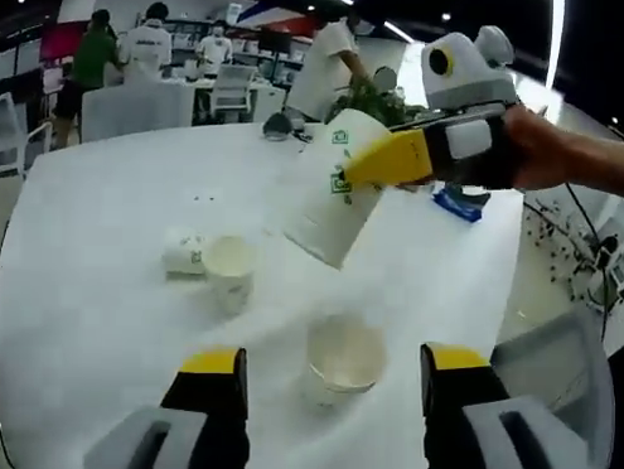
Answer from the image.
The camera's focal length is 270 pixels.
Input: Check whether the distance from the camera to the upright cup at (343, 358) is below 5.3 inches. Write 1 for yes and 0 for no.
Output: 0
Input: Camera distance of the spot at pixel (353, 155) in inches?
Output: 5.7 inches
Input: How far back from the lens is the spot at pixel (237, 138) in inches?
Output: 37.3 inches
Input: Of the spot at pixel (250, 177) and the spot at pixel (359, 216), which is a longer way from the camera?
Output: the spot at pixel (250, 177)
